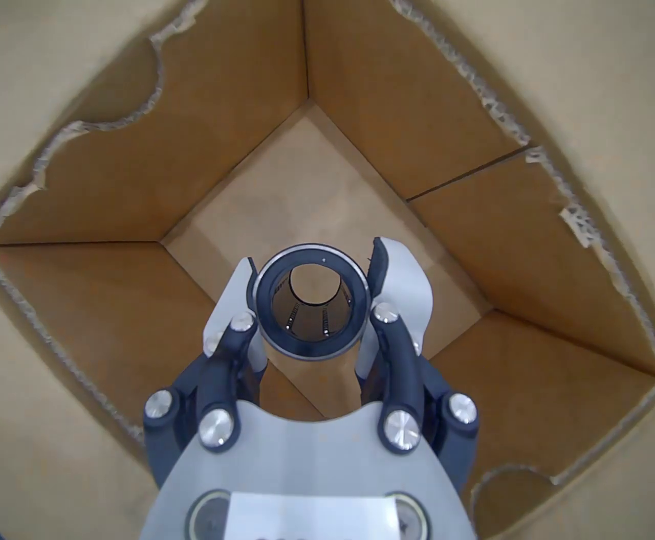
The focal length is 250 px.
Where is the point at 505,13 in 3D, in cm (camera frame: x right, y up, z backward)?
(7.1, 9.3, -8.2)

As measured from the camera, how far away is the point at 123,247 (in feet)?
0.669

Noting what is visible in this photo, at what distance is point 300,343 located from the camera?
0.332 ft

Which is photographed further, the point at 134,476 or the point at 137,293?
the point at 137,293

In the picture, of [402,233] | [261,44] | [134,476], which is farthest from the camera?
[402,233]

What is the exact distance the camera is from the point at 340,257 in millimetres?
102

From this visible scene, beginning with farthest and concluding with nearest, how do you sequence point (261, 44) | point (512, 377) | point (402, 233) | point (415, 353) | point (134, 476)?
point (402, 233) → point (512, 377) → point (261, 44) → point (134, 476) → point (415, 353)

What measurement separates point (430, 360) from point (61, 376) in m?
0.293

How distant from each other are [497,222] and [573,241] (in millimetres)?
45

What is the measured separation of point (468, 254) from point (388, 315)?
0.559ft

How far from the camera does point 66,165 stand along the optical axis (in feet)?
0.380

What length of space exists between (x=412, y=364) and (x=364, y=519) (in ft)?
0.139

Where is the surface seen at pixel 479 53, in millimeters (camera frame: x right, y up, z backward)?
(62, 80, -88)

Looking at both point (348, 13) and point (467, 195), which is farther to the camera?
point (467, 195)

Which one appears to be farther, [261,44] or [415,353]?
[261,44]

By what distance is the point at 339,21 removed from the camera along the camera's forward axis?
12.7 cm

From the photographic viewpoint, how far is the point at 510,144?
0.103 metres

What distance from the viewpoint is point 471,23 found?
8.5cm

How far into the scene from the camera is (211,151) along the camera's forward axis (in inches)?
7.77

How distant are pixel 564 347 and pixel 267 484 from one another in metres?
0.224

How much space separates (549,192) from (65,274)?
0.268 meters

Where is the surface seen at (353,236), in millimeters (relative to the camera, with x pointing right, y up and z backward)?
(34, 21, -249)

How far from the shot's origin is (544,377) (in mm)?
158
